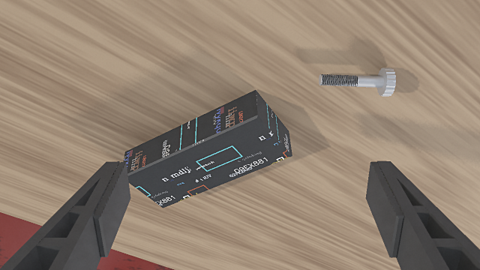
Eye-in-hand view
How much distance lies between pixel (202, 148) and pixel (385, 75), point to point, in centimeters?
8.4
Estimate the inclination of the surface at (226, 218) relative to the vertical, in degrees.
90
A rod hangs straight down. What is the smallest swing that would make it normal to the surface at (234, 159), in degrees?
0
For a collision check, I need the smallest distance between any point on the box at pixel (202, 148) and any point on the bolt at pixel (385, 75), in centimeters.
2.6
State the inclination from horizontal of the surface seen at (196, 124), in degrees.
90
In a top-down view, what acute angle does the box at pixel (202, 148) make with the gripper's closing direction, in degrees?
31
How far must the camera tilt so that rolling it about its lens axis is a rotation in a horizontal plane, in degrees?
47
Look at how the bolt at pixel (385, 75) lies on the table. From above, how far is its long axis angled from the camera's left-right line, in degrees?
4
